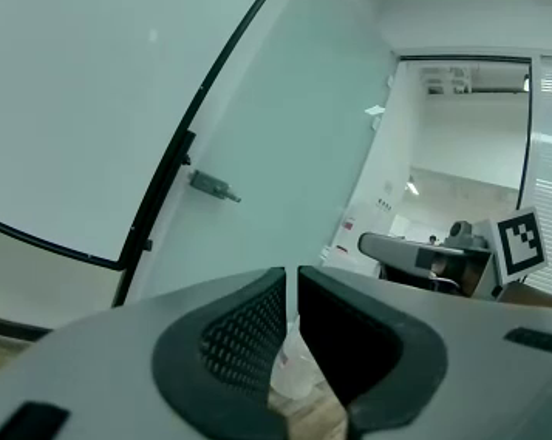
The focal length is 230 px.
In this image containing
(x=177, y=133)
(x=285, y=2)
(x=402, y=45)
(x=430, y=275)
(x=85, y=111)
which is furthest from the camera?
(x=402, y=45)

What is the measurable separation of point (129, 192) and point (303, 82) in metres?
0.933

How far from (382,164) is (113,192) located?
229.3cm

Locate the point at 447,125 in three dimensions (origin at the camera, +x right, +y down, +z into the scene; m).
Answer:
(2.290, -1.135, 2.468)

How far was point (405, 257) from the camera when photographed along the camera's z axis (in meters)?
0.223

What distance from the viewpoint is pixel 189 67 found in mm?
373

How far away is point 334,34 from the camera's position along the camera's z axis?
3.161 ft

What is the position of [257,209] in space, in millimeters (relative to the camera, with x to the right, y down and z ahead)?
(-88, -50, 1119)

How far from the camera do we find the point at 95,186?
366 mm

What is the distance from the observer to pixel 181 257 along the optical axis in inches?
40.59

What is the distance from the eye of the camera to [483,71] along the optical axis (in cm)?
185.6

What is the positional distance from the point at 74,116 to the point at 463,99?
3.757 meters

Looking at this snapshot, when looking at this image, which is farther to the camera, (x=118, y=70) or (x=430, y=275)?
(x=118, y=70)

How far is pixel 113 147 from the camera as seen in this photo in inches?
14.16

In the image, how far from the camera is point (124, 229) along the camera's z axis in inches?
16.87

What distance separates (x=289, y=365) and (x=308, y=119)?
1.401 m

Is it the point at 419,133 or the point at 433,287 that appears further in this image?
the point at 419,133
